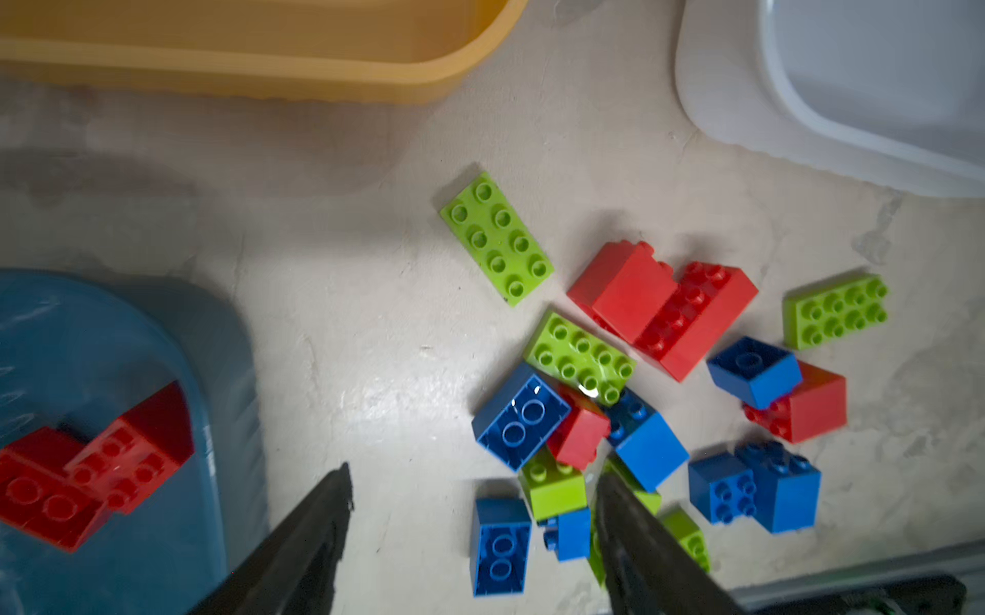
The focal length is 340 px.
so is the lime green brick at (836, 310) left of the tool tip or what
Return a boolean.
False
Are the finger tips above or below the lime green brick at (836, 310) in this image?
Below
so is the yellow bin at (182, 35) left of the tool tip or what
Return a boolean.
True
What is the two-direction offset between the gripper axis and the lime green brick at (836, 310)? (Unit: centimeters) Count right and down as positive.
(23.6, 2.1)
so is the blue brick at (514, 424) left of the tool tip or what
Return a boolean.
False
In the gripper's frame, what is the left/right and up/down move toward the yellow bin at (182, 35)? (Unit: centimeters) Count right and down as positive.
(-13.4, -11.8)
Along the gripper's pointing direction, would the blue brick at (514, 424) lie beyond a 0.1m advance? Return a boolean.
False
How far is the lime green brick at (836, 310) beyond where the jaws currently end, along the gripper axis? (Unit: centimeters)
13.6
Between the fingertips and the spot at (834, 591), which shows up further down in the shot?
The spot at (834, 591)
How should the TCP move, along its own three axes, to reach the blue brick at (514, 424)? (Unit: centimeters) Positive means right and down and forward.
(2.1, 5.9, 8.1)
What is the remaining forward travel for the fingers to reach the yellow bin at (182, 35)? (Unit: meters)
0.127
